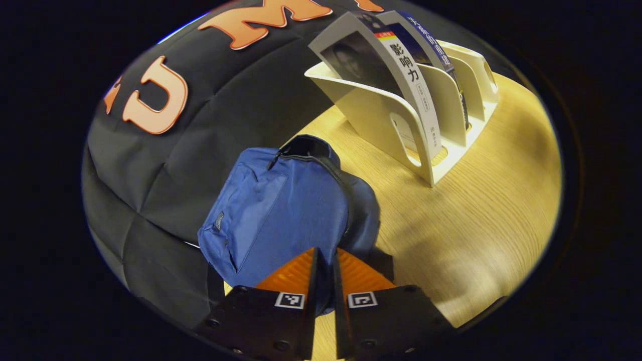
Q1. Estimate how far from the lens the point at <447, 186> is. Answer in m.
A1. About 0.190 m

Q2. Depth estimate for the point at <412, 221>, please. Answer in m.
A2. About 0.194 m

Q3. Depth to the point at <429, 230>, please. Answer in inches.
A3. About 6.9 in

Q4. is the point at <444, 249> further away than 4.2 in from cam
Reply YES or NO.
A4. YES

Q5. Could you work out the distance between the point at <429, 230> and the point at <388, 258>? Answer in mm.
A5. About 73 mm

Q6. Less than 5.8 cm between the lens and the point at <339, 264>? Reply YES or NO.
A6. NO

